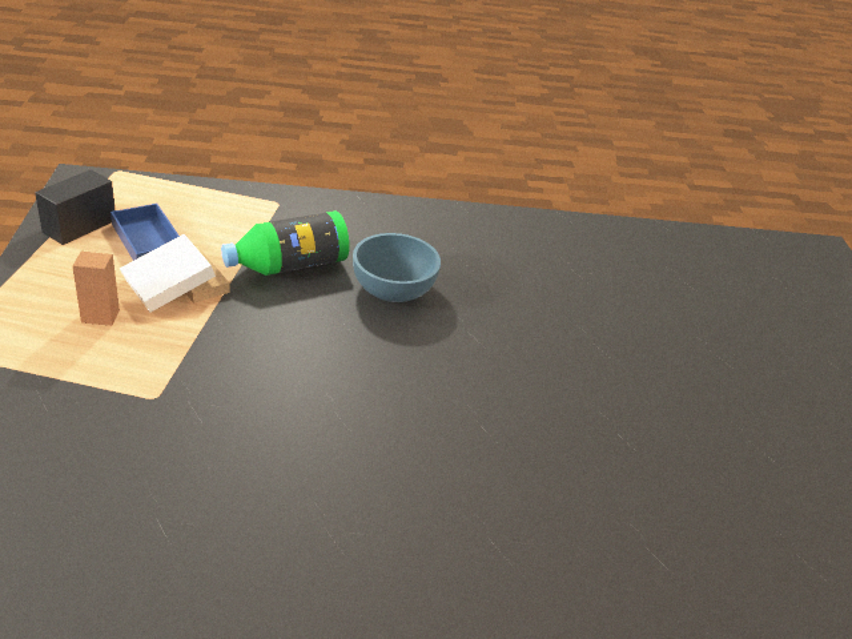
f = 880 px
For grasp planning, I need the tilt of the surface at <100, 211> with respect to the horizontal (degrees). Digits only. 90
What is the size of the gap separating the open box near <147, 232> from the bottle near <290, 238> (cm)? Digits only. 5.8
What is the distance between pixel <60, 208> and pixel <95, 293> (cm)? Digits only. 18.2
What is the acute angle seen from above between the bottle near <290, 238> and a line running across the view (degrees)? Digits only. 28
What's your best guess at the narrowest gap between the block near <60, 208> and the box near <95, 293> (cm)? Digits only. 14.3
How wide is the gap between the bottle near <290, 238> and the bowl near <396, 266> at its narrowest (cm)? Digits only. 1.5
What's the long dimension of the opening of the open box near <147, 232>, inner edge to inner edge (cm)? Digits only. 10.5
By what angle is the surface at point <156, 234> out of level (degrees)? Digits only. 0
